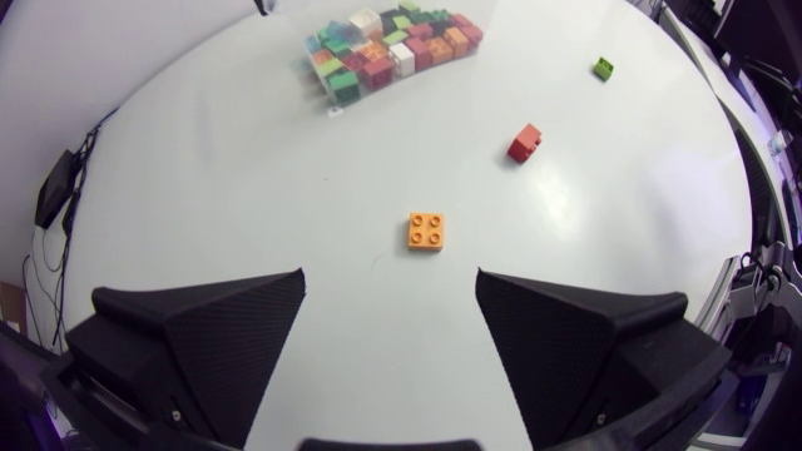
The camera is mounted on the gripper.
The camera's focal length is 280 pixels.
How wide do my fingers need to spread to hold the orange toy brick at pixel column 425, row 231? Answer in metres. 0.031 metres.
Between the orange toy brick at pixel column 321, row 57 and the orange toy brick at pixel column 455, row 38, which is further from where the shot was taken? The orange toy brick at pixel column 455, row 38.
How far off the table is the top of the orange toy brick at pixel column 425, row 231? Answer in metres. 0.022 metres.
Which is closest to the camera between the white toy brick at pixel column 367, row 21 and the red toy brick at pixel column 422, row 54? The white toy brick.
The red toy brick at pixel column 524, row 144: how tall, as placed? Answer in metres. 0.032 metres.
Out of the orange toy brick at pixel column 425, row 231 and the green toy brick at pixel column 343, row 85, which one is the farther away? The green toy brick.
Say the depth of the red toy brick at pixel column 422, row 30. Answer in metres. 0.275 metres.
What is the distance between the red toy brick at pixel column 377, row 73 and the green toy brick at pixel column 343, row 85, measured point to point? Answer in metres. 0.043 metres.
